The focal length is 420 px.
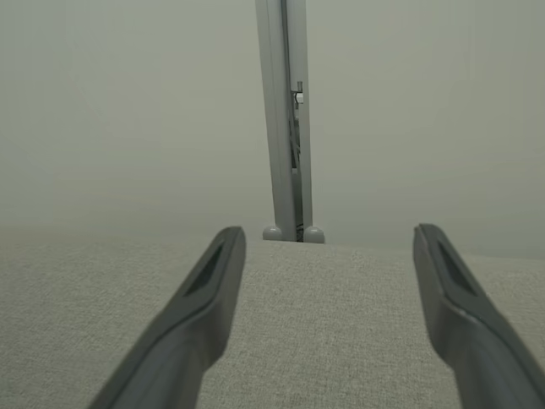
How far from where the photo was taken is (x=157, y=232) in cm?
86.3

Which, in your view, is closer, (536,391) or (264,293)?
(536,391)

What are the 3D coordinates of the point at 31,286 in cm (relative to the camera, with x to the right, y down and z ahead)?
(-21.8, 7.4, 40.5)

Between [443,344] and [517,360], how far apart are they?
0.02 meters

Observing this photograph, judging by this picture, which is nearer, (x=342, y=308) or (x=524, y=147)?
(x=342, y=308)

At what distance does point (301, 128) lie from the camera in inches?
27.37

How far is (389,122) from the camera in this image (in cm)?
64.1

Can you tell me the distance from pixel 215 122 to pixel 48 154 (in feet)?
1.22

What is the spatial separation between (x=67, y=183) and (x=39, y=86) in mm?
191

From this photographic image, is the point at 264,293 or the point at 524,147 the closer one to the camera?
the point at 264,293

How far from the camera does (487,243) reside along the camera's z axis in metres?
0.66

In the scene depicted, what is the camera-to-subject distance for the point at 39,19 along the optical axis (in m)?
0.76

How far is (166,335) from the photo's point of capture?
74 millimetres

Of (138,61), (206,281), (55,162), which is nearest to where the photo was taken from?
(206,281)

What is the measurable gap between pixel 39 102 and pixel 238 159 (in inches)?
15.70

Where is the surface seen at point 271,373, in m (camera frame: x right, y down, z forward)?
(-0.001, 0.111, 0.277)

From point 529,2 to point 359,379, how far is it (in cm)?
53.9

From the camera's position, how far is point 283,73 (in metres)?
0.67

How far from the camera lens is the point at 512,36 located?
0.54m

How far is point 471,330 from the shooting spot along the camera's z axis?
0.07 meters

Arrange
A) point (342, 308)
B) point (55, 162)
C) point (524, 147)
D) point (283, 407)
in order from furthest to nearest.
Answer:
1. point (55, 162)
2. point (524, 147)
3. point (342, 308)
4. point (283, 407)

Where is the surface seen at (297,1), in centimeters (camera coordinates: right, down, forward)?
(3.6, -30.1, 61.6)

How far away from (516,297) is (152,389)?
1.169 feet
